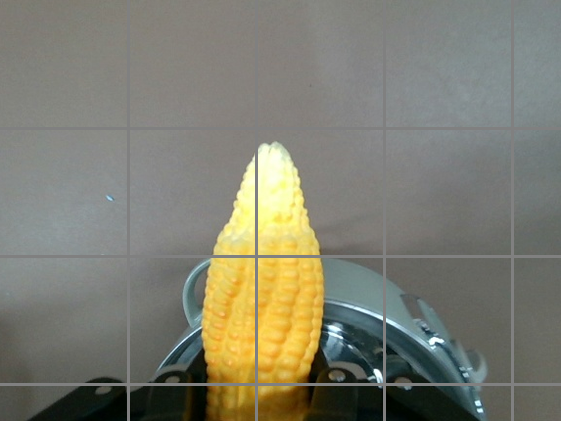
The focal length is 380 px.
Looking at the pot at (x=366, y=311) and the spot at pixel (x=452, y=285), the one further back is the spot at pixel (x=452, y=285).
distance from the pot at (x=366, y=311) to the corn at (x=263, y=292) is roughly 11 centimeters
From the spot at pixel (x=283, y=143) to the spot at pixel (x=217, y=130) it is 7 centimeters.
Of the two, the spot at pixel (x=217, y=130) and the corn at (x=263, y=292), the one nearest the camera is the corn at (x=263, y=292).
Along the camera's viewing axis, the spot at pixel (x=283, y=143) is 36 centimeters out.
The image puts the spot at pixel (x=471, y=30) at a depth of 33 centimeters.
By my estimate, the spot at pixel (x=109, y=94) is 38 centimeters from the camera.
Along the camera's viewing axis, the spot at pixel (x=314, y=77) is 35 centimeters out.
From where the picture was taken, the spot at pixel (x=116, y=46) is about 37 centimeters away.
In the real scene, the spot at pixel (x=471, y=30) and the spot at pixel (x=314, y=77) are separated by 15 centimeters, point to point.
